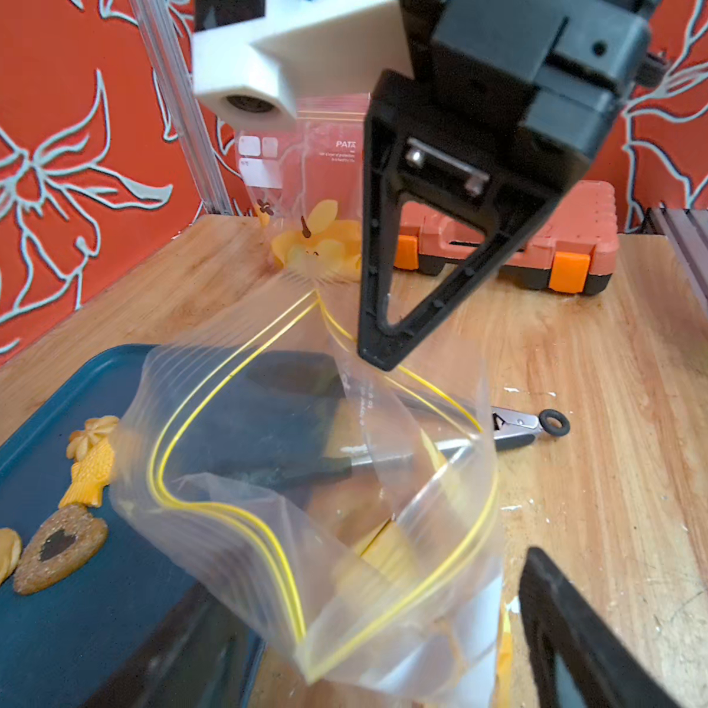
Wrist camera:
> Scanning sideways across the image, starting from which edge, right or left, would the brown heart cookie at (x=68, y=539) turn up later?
right
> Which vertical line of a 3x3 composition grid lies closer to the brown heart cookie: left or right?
left
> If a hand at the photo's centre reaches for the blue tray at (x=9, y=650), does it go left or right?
left
